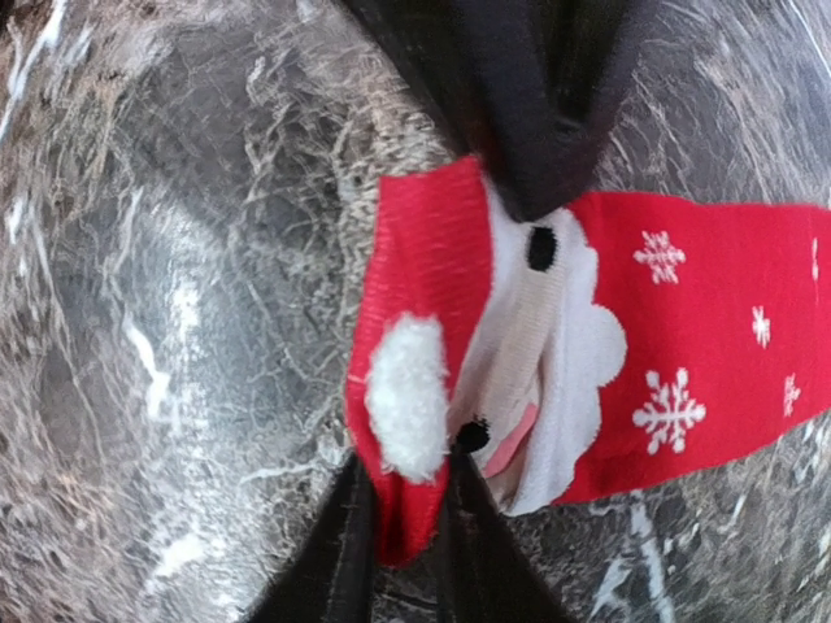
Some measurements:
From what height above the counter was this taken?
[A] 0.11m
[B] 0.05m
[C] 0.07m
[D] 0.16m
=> A
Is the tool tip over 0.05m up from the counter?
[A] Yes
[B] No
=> B
